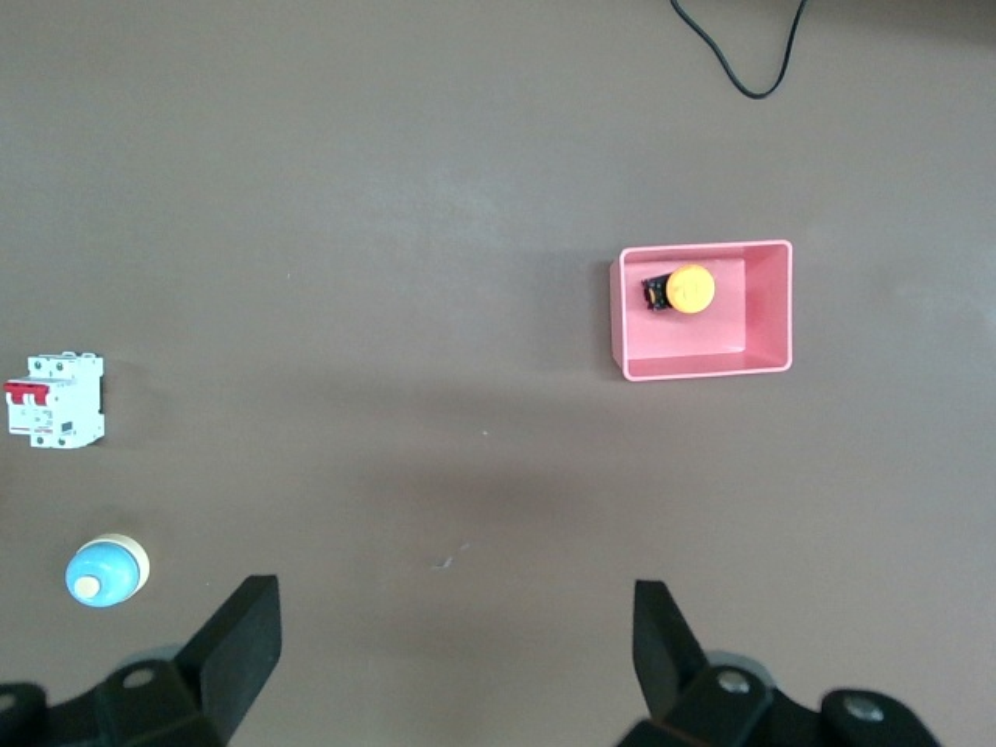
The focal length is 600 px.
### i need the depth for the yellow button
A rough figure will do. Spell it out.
nineteen inches

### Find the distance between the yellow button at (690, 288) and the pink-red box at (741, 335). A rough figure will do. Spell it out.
five inches

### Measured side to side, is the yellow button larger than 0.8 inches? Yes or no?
yes

